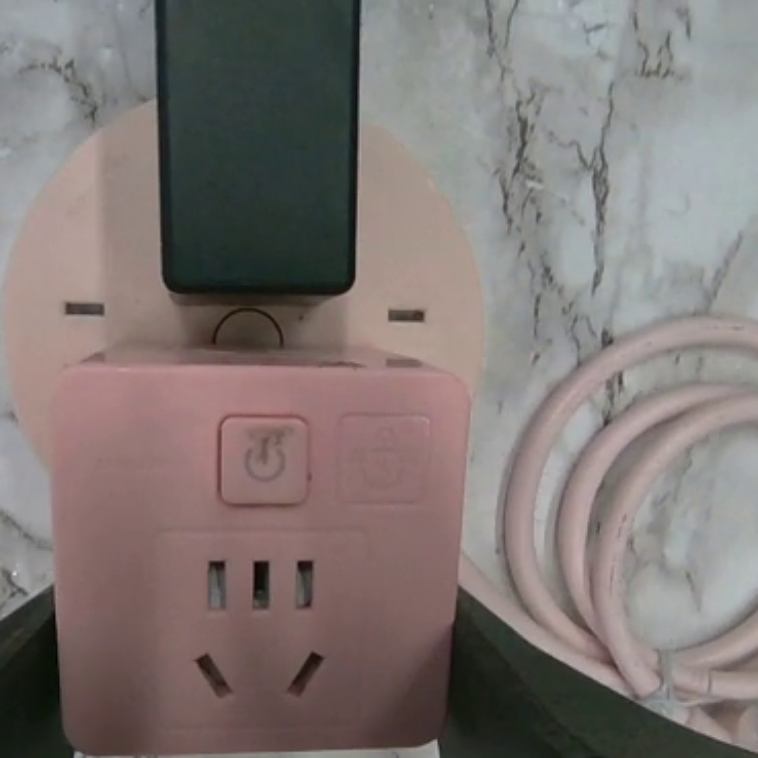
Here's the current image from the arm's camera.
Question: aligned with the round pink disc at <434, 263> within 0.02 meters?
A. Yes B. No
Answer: B. No

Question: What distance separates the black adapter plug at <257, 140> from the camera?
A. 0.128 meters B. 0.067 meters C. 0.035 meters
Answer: A. 0.128 meters

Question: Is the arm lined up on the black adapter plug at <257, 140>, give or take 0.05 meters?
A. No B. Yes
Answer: A. No

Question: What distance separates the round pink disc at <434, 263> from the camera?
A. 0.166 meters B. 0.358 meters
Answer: A. 0.166 meters

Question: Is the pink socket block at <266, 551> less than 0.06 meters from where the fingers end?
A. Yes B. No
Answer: A. Yes

